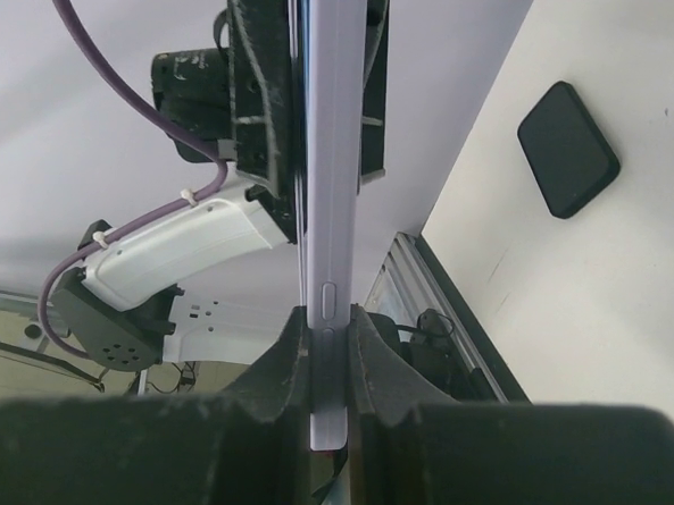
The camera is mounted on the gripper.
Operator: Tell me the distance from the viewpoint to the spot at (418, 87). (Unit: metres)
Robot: approximately 0.681 m
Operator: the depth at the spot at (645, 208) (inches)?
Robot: approximately 14.0 in
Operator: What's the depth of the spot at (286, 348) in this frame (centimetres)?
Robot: approximately 10.2 cm
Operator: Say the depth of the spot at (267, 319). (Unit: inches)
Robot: approximately 18.5 in
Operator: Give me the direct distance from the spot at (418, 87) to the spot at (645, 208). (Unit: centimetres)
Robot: approximately 41.1 cm
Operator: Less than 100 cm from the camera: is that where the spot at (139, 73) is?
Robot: yes
